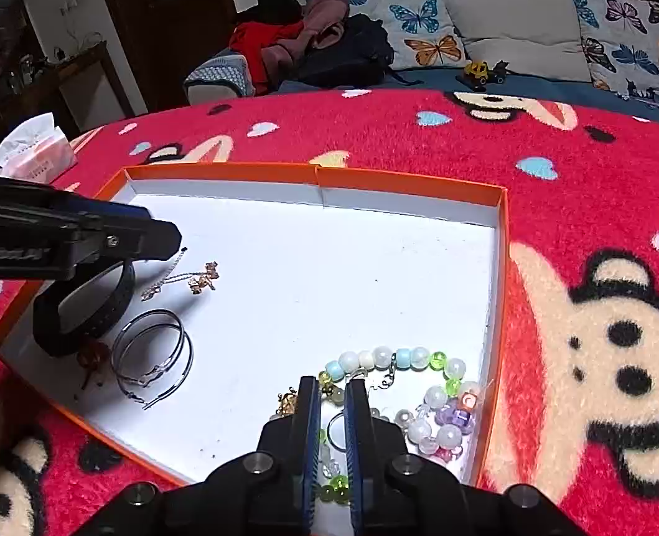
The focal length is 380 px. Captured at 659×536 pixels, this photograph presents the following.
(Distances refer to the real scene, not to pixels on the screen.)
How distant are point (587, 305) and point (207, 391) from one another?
0.662 ft

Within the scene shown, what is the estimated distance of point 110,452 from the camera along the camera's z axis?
158 mm

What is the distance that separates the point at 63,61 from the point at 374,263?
106.49 inches

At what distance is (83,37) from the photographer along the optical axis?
1902mm

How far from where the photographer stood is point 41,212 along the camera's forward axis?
101mm

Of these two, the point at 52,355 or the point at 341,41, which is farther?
the point at 341,41

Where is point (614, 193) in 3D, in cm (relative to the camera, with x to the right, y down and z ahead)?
(20.9, -5.8, 22.1)

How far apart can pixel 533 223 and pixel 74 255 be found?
0.795 ft

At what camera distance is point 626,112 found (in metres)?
0.989

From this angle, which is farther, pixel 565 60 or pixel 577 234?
pixel 565 60

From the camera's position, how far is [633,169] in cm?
23.7

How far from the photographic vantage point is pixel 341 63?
1246 millimetres

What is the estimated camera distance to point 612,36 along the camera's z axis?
1052 millimetres

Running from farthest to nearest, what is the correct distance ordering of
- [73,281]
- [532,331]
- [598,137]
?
[598,137] → [73,281] → [532,331]

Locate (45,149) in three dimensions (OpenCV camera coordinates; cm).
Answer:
(-38.6, -16.7, 39.9)

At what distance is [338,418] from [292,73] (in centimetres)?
144.6

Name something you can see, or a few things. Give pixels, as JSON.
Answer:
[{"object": "pale-green bead bracelet", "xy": [336, 485]}]

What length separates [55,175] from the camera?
428 millimetres
